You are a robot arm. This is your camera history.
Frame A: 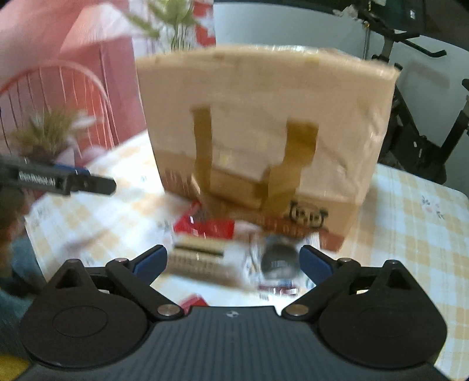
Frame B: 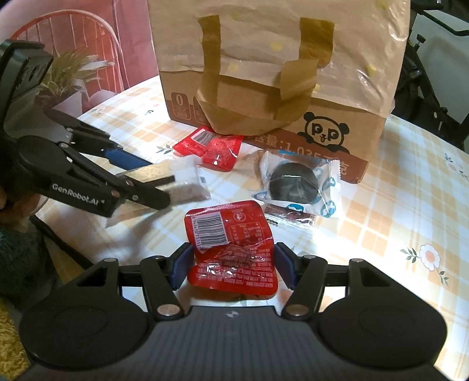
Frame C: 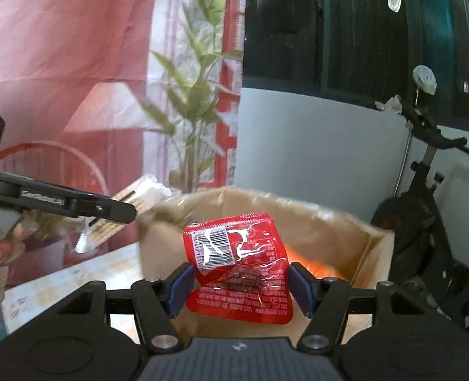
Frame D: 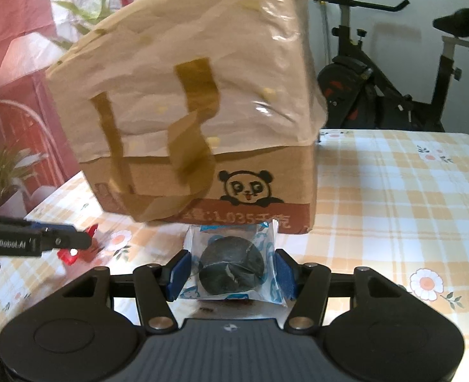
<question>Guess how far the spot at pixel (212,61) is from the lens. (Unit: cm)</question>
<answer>14.1 cm</answer>
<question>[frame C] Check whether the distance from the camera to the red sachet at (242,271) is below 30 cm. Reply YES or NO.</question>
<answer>YES</answer>
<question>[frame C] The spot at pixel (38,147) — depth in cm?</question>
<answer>43.7 cm</answer>
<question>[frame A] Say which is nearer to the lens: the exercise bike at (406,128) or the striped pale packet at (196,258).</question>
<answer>the striped pale packet</answer>
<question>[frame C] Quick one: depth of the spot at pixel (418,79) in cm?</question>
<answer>123.4 cm</answer>
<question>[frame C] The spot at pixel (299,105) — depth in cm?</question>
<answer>122.4 cm</answer>
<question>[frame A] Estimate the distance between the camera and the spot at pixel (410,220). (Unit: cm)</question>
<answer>26.9 cm</answer>
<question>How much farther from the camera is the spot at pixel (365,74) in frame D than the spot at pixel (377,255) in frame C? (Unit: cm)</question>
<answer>65.6 cm</answer>
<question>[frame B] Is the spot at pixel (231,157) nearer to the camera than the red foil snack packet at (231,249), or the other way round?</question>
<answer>the red foil snack packet at (231,249)</answer>
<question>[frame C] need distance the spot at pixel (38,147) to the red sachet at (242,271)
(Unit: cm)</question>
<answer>54.6 cm</answer>
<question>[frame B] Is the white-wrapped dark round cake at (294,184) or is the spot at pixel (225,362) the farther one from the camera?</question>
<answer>the white-wrapped dark round cake at (294,184)</answer>
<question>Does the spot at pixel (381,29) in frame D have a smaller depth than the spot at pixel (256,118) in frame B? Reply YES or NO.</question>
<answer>NO</answer>
